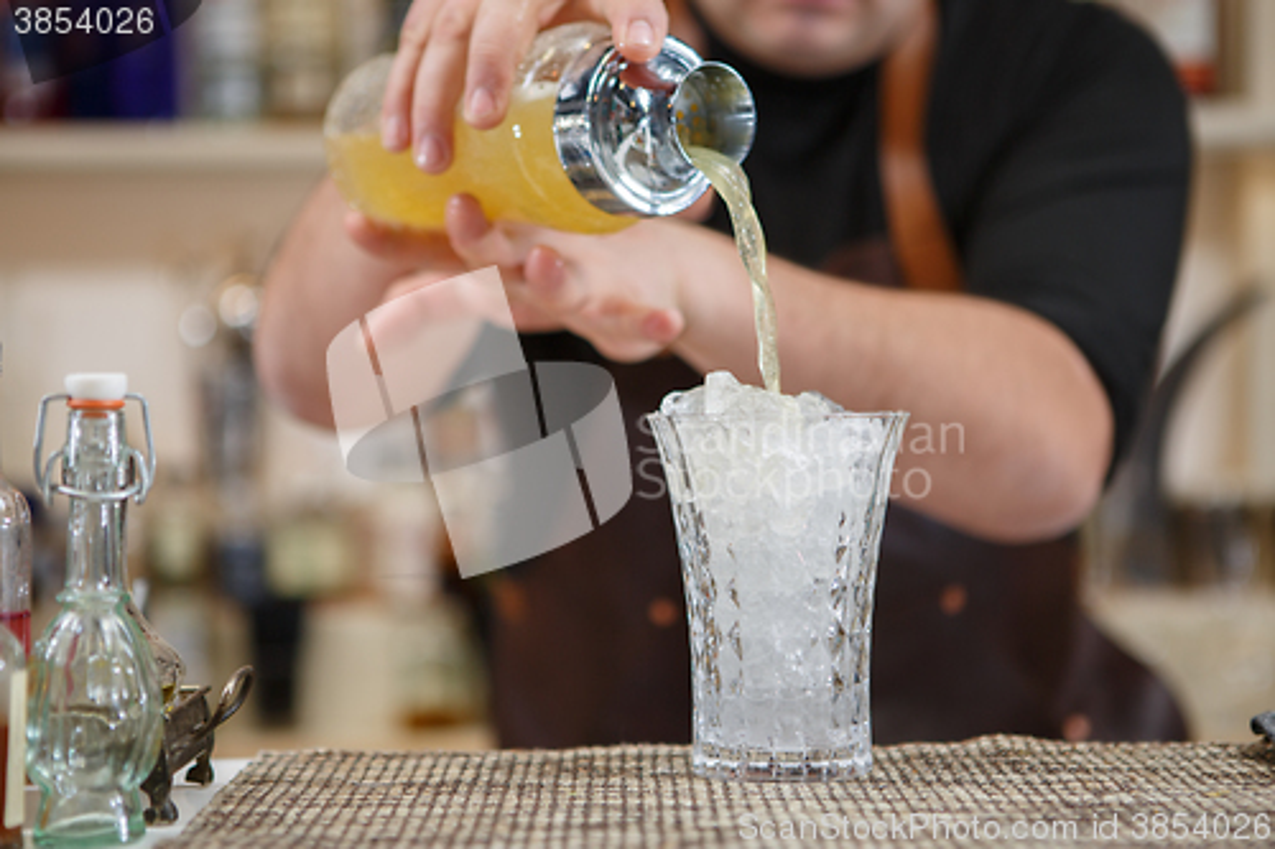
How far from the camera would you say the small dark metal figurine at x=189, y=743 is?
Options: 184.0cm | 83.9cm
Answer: 83.9cm
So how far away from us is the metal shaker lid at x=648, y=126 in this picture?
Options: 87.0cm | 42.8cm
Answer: 87.0cm
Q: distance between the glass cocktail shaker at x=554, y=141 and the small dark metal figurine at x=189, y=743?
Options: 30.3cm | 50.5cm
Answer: 30.3cm
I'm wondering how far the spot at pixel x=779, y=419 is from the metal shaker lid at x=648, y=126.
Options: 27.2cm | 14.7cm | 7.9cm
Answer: 14.7cm
